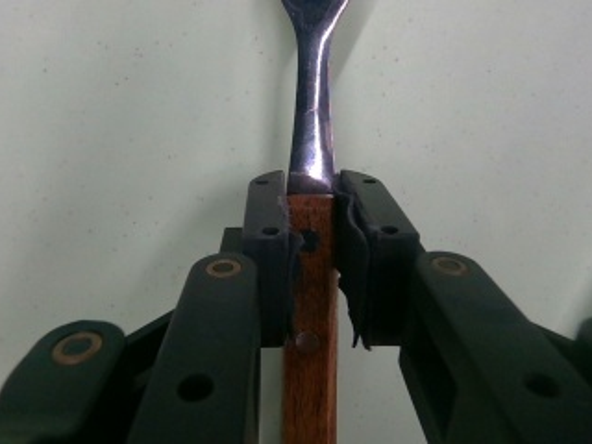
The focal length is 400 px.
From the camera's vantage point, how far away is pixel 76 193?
104 millimetres

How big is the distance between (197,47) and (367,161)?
57 mm

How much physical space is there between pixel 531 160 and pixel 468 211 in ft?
0.091

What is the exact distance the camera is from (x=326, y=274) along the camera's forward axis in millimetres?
97

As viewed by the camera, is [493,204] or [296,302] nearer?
[296,302]

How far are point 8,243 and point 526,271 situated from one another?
155 millimetres

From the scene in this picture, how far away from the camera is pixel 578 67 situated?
0.132m

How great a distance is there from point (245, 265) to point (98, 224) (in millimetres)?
53

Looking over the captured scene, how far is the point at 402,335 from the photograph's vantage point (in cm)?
8.2

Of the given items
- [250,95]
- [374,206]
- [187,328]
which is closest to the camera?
[187,328]

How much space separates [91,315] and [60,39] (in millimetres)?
72

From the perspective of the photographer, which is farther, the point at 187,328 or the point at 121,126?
the point at 121,126

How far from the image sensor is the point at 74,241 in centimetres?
10.4

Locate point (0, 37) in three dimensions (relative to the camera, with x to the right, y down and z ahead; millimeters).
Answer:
(-73, -46, 97)

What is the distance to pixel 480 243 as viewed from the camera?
0.130 meters

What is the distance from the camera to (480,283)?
7.0cm

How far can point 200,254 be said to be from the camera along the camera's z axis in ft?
0.366

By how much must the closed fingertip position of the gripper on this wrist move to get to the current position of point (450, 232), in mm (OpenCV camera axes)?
(42, 1, 16)

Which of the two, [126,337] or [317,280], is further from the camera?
[317,280]

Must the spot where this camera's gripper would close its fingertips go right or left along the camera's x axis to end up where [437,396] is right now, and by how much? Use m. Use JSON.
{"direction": "right", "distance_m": 0.017}

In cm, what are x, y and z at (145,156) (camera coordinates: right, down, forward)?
(-4.0, -1.8, 10.6)

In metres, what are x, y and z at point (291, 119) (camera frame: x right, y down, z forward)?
(-0.001, -0.029, 0.112)

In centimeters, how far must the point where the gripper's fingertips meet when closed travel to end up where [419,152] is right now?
4.0

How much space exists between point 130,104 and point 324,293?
70 mm

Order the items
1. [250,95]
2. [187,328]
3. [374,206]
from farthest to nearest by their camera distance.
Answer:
[250,95]
[374,206]
[187,328]

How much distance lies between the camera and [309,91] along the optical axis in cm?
9.8

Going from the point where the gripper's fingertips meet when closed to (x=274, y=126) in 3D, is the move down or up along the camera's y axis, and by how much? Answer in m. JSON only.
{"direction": "up", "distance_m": 0.029}
